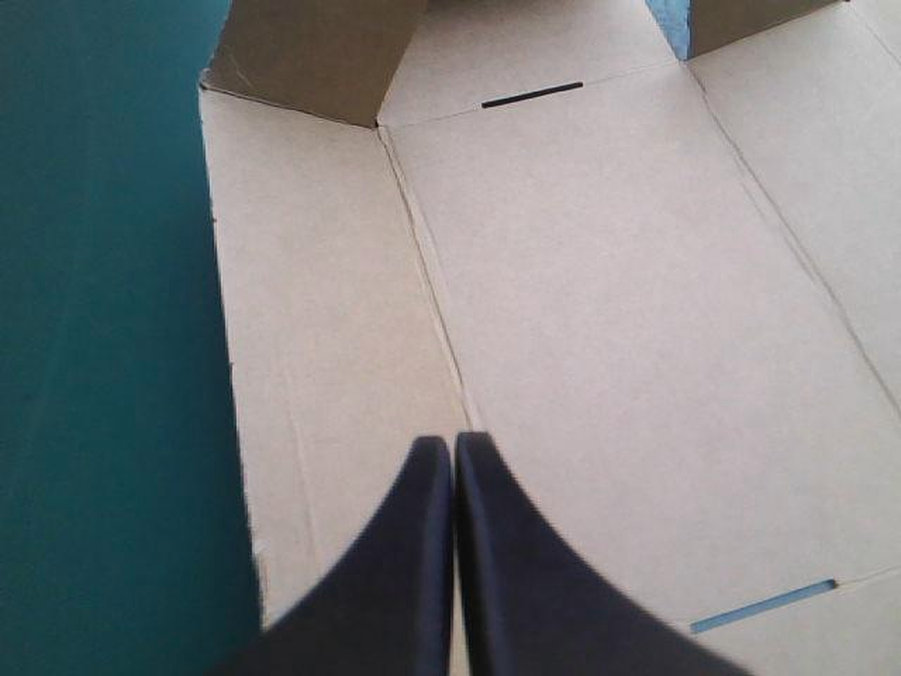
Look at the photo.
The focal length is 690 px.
Left or right of the claw is the box at (606, 296)?
Answer:
right
What's the remaining forward stroke to the box at (606, 296)?
Answer:
roughly 21.1 cm
